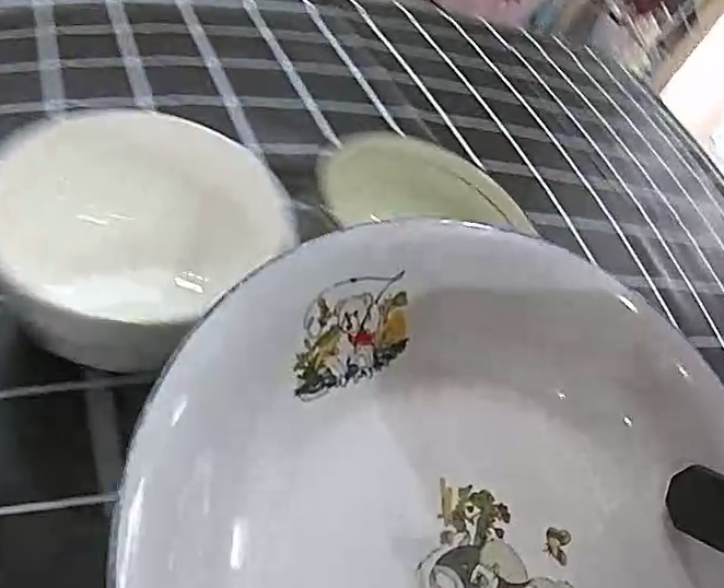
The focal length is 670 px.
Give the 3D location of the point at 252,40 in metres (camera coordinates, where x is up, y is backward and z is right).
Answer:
(0.181, -0.447, -0.065)

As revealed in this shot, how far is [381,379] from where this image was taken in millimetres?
166

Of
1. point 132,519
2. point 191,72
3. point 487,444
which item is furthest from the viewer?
point 191,72

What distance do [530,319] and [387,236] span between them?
47 millimetres

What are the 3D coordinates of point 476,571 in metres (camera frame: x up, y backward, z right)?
(-0.063, -0.149, 0.030)

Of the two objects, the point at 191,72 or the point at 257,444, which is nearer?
the point at 257,444

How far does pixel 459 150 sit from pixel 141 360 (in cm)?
28.9

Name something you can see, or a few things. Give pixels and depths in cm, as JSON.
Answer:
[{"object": "cartoon-printed plate", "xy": [468, 428], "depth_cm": 17.1}]

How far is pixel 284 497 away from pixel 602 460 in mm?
95

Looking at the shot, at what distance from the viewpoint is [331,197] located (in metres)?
0.268

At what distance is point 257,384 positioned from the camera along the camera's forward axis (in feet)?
0.466

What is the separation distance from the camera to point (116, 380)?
239 millimetres

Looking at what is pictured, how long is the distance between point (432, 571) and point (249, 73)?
0.349 m

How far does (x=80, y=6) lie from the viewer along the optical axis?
422mm

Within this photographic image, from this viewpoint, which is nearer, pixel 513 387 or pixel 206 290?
pixel 513 387

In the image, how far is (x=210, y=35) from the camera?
43.6 centimetres

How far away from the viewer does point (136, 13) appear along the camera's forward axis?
0.432 metres

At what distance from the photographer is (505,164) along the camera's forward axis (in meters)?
0.448
